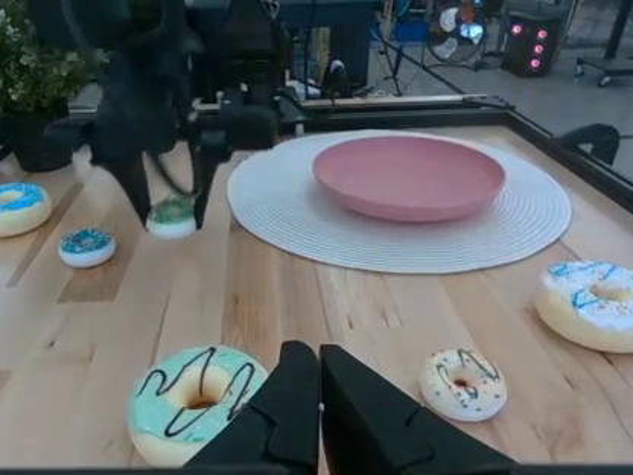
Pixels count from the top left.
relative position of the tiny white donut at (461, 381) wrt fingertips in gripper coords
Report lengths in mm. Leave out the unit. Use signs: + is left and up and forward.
[-102, -103, 154]
